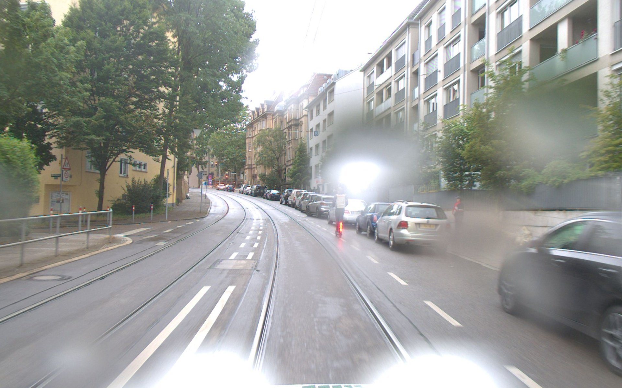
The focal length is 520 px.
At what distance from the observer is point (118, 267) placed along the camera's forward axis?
420 inches

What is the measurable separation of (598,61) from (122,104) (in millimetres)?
26314

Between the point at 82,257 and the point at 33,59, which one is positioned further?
the point at 33,59

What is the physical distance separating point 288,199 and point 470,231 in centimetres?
3782

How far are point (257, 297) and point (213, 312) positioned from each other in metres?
1.10

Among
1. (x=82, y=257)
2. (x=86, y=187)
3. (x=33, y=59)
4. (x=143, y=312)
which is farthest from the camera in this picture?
(x=86, y=187)

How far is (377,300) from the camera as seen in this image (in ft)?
25.5

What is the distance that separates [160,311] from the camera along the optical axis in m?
6.89

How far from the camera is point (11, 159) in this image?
560 inches

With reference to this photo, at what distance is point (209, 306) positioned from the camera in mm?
7137

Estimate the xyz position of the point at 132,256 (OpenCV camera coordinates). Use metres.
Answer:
(-4.39, 1.51, 12.51)

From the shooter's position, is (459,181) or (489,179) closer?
(489,179)

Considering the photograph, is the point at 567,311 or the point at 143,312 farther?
the point at 143,312

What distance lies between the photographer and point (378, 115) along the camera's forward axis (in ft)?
174

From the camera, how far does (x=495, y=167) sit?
1993 centimetres

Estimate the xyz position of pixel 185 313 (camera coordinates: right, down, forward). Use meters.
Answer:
(-1.69, 1.51, 6.76)

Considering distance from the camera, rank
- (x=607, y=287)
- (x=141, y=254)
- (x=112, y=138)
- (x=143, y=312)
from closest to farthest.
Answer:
(x=607, y=287)
(x=143, y=312)
(x=141, y=254)
(x=112, y=138)

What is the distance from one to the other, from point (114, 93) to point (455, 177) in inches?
876

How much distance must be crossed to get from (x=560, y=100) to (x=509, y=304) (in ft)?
51.6

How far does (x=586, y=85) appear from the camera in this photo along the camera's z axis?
878 inches

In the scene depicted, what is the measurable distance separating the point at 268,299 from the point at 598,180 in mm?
11304

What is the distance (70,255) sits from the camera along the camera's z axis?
1229cm

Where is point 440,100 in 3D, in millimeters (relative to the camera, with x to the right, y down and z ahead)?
(8820, -6115, 37101)
